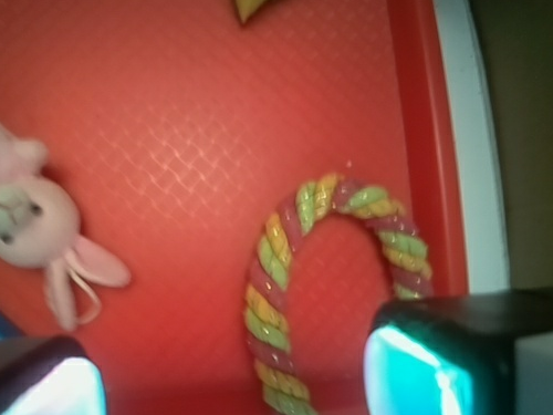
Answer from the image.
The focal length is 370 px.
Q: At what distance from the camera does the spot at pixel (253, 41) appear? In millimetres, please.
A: 186 millimetres
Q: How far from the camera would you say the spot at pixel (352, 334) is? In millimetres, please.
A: 180 millimetres
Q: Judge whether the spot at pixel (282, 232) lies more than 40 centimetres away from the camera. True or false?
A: false
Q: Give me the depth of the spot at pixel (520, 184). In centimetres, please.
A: 20.3 centimetres
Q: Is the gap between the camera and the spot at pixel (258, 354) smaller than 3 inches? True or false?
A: false
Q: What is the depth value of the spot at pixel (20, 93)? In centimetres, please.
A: 15.8 centimetres
